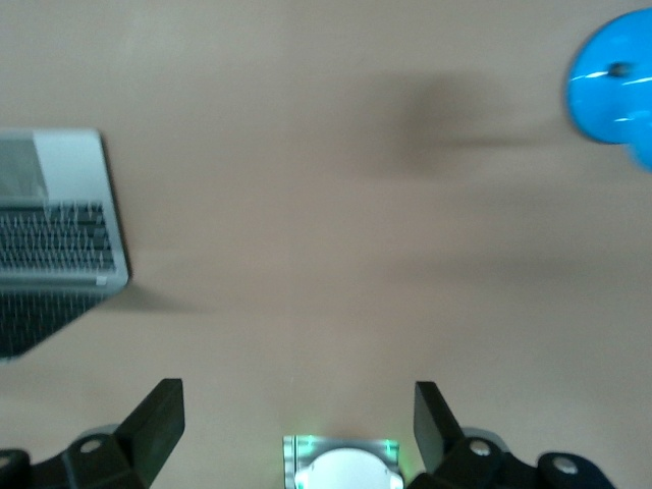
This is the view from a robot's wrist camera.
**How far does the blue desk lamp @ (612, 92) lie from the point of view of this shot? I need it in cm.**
44cm.

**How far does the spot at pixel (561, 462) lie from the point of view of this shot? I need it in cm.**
10cm.

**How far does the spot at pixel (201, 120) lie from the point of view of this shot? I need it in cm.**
49cm.

